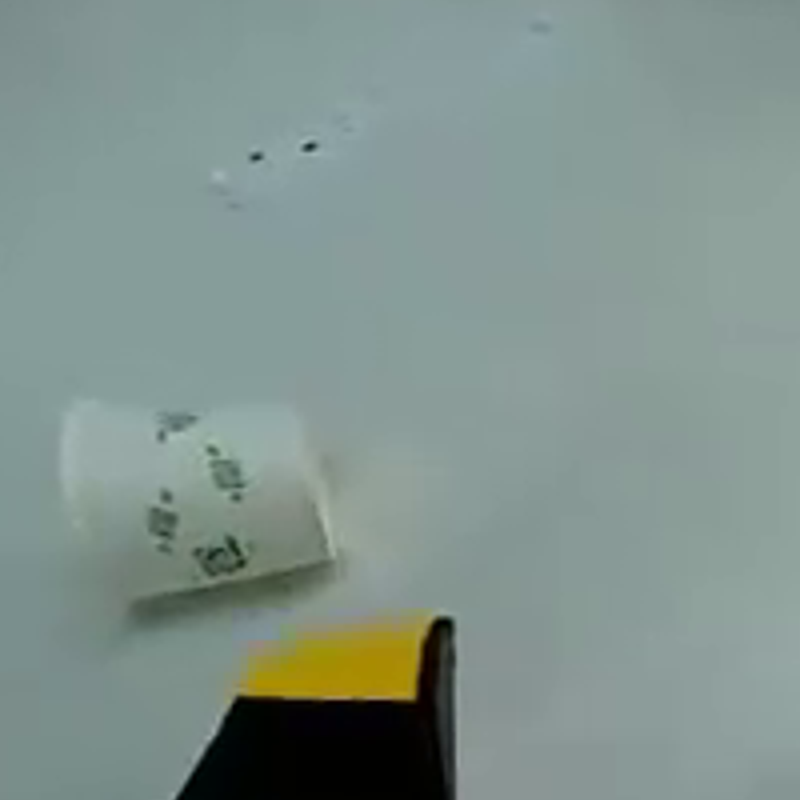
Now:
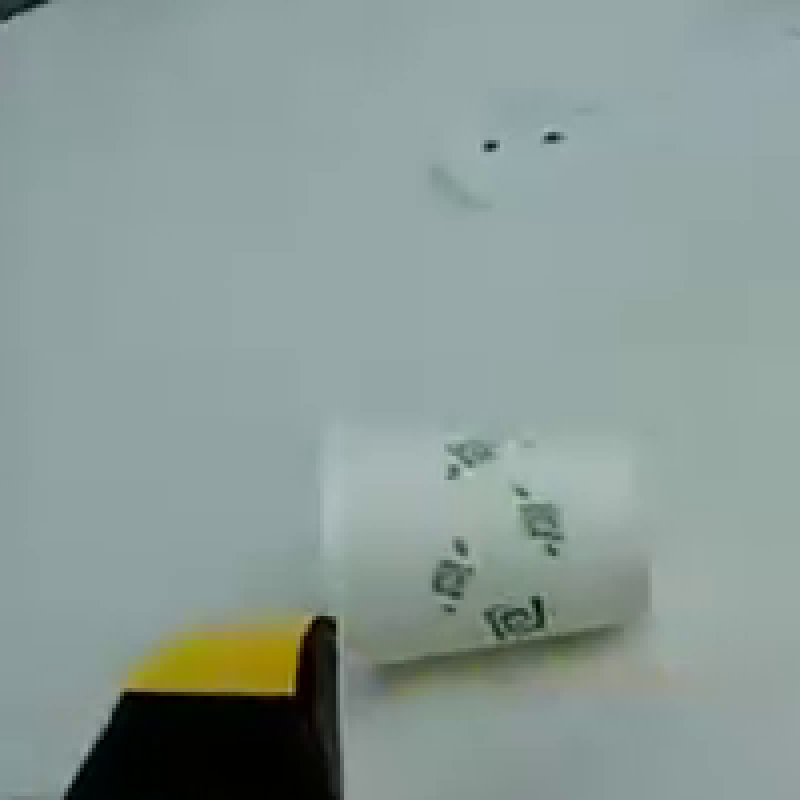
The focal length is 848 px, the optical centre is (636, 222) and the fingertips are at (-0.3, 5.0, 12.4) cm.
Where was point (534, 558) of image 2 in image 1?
[223, 504]
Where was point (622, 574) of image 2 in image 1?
[300, 517]
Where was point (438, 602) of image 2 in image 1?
[155, 543]
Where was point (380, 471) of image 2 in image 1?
[106, 436]
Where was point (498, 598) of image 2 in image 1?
[200, 539]
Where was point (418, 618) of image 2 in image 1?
[145, 558]
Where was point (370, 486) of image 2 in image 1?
[98, 448]
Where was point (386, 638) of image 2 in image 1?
[128, 577]
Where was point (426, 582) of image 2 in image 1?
[145, 527]
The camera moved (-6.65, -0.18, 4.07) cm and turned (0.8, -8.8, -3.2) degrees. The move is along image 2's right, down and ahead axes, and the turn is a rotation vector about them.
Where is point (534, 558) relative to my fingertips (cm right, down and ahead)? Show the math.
Match in image 1: (223, 504)
Lens distortion: too large to triangulate
Estimated depth ≈ 19.8 cm
Right of the camera ≈ -2.6 cm
Down from the camera ≈ 8.3 cm
From the fingertips = (right, down, depth) - fingertips = (-2.6, 8.3, 19.8) - (-0.3, 5.0, 12.4) = (-2.3, 3.3, 7.4) cm
Between the fingers? no
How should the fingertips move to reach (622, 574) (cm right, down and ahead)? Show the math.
Match in image 1: (300, 517)
Lens distortion: too large to triangulate
Estimated depth ≈ 20.6 cm
Right of the camera ≈ -0.4 cm
Down from the camera ≈ 9.1 cm
From the fingertips = (right, down, depth) - fingertips = (-0.4, 9.1, 20.6) - (-0.3, 5.0, 12.4) = (-0.1, 4.1, 8.2) cm
Between the fingers? no
